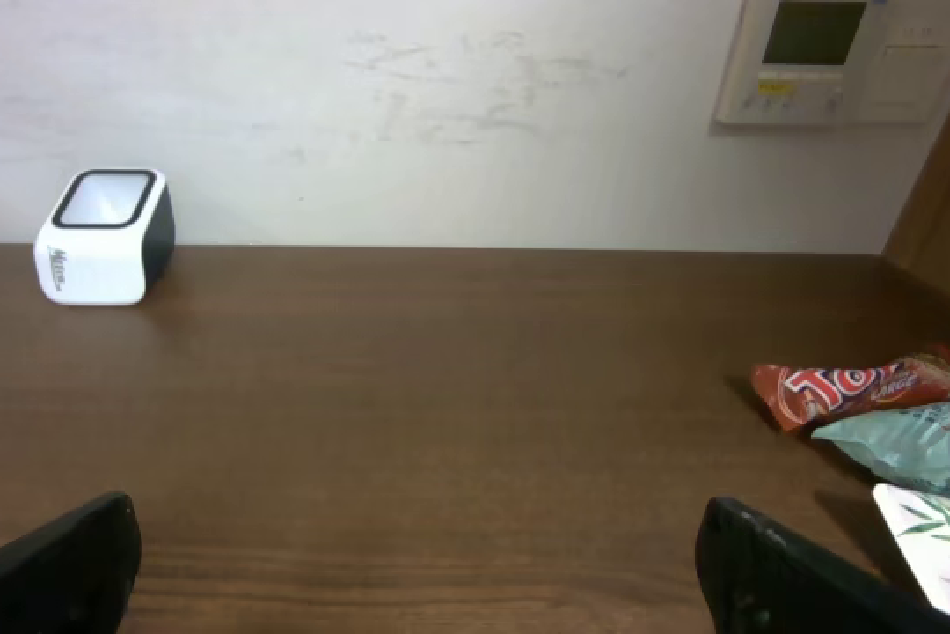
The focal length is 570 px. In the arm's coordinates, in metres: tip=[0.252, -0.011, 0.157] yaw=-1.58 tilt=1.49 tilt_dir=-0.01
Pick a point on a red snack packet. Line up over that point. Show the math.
Red snack packet: at (813, 395)
Spot straight below the gripper: below the image
Offset right in the image ≈ 0.261 m
Offset up in the image ≈ 0.230 m
Image right, in the arm's axes = (cos(yaw), sin(yaw)) = (cos(-1.58), sin(-1.58)) = (-0.009, -1.000)
Image up, in the arm's axes = (-sin(yaw), cos(yaw)) = (1.000, -0.009)
Move = offset right × image right + offset up × image up = 0.261 × (-0.009, -1.000) + 0.230 × (1.000, -0.009) = (0.228, -0.263) m
New position = tip + move = (0.252, -0.011) + (0.228, -0.263) = (0.480, -0.274) m
Length of the move = √(0.228² + (-0.263)²) = 0.348 m
Lined up before the move (within 0.02 m)? 0.348 ≥ 0.02, so no
